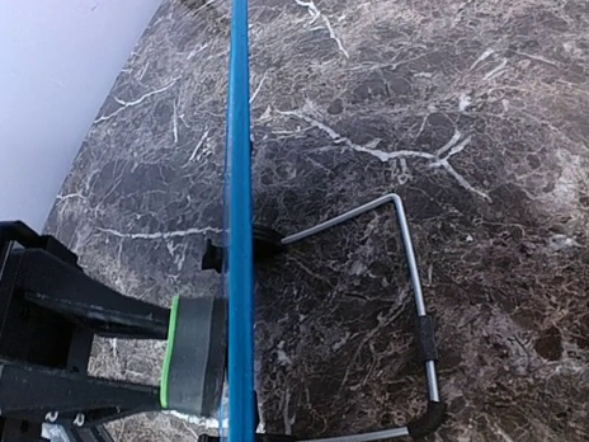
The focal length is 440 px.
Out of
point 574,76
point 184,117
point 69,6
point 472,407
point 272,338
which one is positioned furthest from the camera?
point 69,6

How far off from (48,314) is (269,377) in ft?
0.545

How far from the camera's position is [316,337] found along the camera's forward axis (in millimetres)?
284

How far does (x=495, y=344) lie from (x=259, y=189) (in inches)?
9.37

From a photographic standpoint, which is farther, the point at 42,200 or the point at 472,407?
the point at 42,200

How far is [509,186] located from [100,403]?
24.5 centimetres

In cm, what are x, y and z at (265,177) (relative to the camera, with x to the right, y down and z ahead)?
(-2.5, -3.9, 38.3)

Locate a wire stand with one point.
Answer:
(427, 339)

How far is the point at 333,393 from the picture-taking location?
0.850 feet

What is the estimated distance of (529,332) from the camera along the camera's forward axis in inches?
8.03

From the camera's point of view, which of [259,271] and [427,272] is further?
[259,271]

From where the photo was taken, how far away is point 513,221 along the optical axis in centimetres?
23.4

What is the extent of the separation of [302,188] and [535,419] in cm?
23.9

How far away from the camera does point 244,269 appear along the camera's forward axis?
0.346 feet

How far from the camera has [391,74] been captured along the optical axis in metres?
0.338

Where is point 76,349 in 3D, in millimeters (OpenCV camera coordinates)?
(-110, 66, 195)

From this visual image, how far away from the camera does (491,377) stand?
207mm

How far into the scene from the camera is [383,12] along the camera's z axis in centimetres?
37.3
